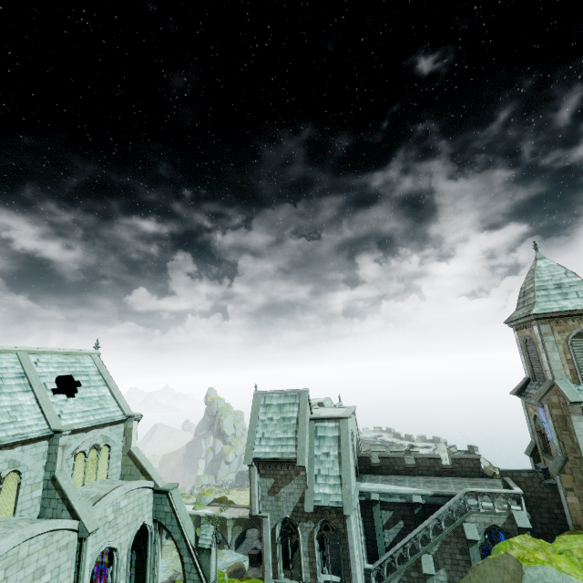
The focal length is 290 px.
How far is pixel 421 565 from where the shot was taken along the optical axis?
2088 centimetres

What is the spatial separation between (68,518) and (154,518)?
6.27 m

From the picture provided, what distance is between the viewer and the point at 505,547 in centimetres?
1678

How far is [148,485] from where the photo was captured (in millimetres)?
21656

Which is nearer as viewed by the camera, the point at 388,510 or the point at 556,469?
the point at 556,469

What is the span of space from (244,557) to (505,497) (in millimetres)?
44058

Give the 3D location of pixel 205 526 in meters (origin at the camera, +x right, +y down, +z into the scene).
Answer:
(-6.16, 16.84, 20.84)

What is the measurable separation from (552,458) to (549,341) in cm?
867

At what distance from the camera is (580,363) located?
21000 mm

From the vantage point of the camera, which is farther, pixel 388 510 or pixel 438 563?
pixel 388 510

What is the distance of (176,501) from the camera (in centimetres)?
2166

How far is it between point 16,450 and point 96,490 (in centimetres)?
573

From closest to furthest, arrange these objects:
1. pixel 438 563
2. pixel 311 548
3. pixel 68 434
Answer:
pixel 68 434 → pixel 438 563 → pixel 311 548

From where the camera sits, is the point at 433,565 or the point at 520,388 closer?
the point at 433,565

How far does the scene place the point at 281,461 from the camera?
24547mm

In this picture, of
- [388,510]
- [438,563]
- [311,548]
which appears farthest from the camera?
[388,510]

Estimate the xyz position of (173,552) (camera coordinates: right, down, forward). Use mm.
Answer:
(-19792, 43786, 48906)

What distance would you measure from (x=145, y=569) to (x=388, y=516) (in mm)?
18923

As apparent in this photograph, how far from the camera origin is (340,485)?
23.2 m

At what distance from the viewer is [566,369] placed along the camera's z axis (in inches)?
832

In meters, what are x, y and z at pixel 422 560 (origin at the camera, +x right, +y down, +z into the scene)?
(9.26, 19.07, 20.66)

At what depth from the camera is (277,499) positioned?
24312mm

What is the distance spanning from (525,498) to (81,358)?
1488 inches
